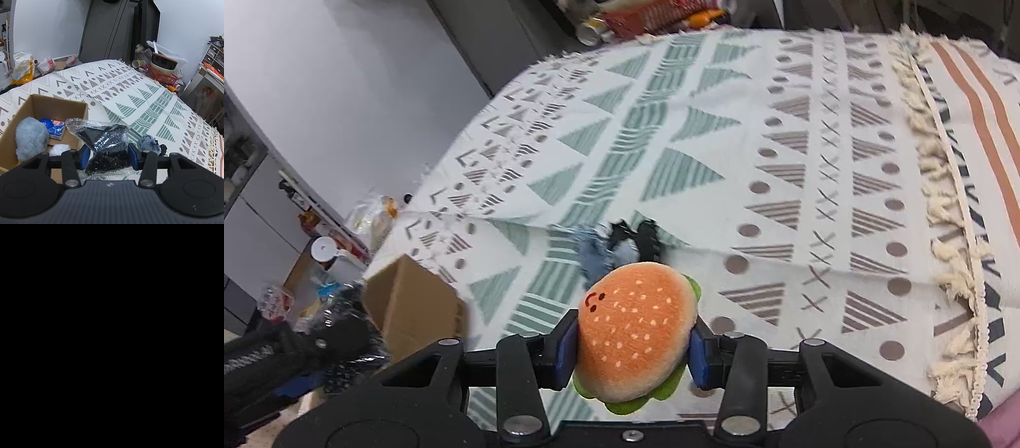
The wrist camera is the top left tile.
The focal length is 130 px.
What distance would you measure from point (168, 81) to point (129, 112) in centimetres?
41.4

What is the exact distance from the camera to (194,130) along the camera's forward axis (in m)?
0.47

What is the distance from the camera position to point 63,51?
53.95 inches

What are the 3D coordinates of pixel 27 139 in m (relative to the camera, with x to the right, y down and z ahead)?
(-0.159, 0.052, 0.200)

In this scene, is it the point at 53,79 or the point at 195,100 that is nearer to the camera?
the point at 53,79

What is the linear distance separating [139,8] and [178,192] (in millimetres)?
934

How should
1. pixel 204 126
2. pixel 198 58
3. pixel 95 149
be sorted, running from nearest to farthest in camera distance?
pixel 95 149
pixel 204 126
pixel 198 58

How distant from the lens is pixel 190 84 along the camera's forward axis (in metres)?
0.63

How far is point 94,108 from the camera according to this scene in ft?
1.33

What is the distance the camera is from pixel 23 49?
3.060 feet

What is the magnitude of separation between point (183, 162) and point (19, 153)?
10.70 inches

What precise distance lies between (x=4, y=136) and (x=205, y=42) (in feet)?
3.98

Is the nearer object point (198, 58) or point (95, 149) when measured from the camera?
point (95, 149)

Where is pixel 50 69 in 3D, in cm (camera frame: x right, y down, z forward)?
(-65.7, -46.5, 122.2)

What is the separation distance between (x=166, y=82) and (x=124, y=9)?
0.92 meters

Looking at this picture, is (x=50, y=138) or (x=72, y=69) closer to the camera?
(x=50, y=138)

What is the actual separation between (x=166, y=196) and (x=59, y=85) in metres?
0.48

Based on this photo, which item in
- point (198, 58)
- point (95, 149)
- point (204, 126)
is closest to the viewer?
point (95, 149)

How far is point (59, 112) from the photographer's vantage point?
30.0cm

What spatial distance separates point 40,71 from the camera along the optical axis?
118.8cm

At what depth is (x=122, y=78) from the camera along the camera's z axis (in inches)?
23.35

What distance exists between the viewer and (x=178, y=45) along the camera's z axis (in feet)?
2.82

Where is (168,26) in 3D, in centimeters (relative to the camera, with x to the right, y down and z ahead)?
(47.9, -72.3, 82.7)
